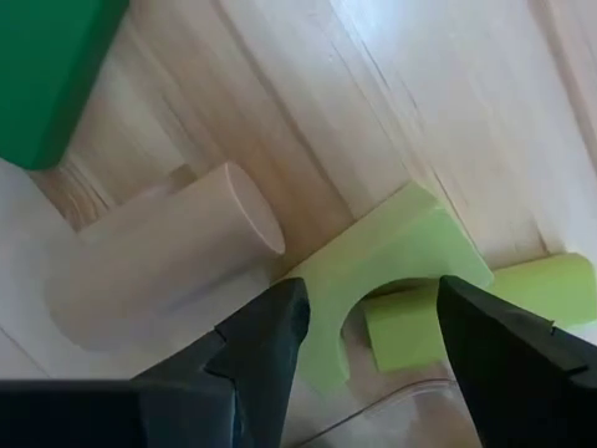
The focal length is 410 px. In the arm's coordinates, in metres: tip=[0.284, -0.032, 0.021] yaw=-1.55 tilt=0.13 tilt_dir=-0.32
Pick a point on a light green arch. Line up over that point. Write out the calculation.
Light green arch: pixel (384, 269)
Spot straight below the gripper: (376, 293)
Offset right in the image: about 0.002 m
Offset up in the image: about 0.006 m
Image right, in the arm's axes = (cos(yaw), sin(yaw)) = (cos(-1.55), sin(-1.55)) = (0.021, -1.000)
Image up, in the arm's axes = (-sin(yaw), cos(yaw)) = (1.000, 0.021)
Move = offset right * image right + offset up * image up = 0.002 * (0.021, -1.000) + 0.006 * (1.000, 0.021) = (0.006, -0.002) m
Goal = tip + move = (0.284, -0.032) + (0.006, -0.002) = (0.290, -0.034) m
Distance to move = sqrt(0.006^2 + (-0.002)^2) = 0.006 m
Lined up already (within 0.02 m)? 0.006 < 0.02, so yes
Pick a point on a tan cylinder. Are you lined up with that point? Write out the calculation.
Tan cylinder: pixel (154, 254)
Spot straight below the gripper: (376, 293)
Offset right in the image: about -0.059 m
Offset up in the image: about 0.010 m
Image right, in the arm's axes = (cos(yaw), sin(yaw)) = (cos(-1.55), sin(-1.55)) = (0.021, -1.000)
Image up, in the arm's axes = (-sin(yaw), cos(yaw)) = (1.000, 0.021)
Move = offset right * image right + offset up * image up = -0.059 * (0.021, -1.000) + 0.010 * (1.000, 0.021) = (0.009, 0.059) m
Goal = tip + move = (0.284, -0.032) + (0.009, 0.059) = (0.293, 0.027) m
Distance to move = sqrt(0.009^2 + 0.059^2) = 0.060 m
Lined up (within 0.02 m)? 0.060 >= 0.02, so no
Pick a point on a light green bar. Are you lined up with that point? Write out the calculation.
Light green bar: pixel (554, 290)
Spot straight below the gripper: (376, 293)
Offset right in the image: about 0.060 m
Offset up in the image: about -0.008 m
Image right, in the arm's axes = (cos(yaw), sin(yaw)) = (cos(-1.55), sin(-1.55)) = (0.021, -1.000)
Image up, in the arm's axes = (-sin(yaw), cos(yaw)) = (1.000, 0.021)
Move = offset right * image right + offset up * image up = 0.060 * (0.021, -1.000) + (-0.008) * (1.000, 0.021) = (-0.007, -0.060) m
Goal = tip + move = (0.284, -0.032) + (-0.007, -0.060) = (0.277, -0.092) m
Distance to move = sqrt((-0.007)^2 + (-0.060)^2) = 0.060 m
Lined up (within 0.02 m)? 0.060 >= 0.02, so no
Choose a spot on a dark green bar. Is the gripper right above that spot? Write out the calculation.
Dark green bar: pixel (31, 69)
Spot straight below the gripper: (376, 293)
Offset right in the image: about -0.089 m
Offset up in the image: about 0.058 m
Image right, in the arm's axes = (cos(yaw), sin(yaw)) = (cos(-1.55), sin(-1.55)) = (0.021, -1.000)
Image up, in the arm's axes = (-sin(yaw), cos(yaw)) = (1.000, 0.021)
Move = offset right * image right + offset up * image up = -0.089 * (0.021, -1.000) + 0.058 * (1.000, 0.021) = (0.056, 0.090) m
Goal = tip + move = (0.284, -0.032) + (0.056, 0.090) = (0.340, 0.058) m
Distance to move = sqrt(0.056^2 + 0.090^2) = 0.106 m
Lined up (within 0.02 m)? 0.106 >= 0.02, so no
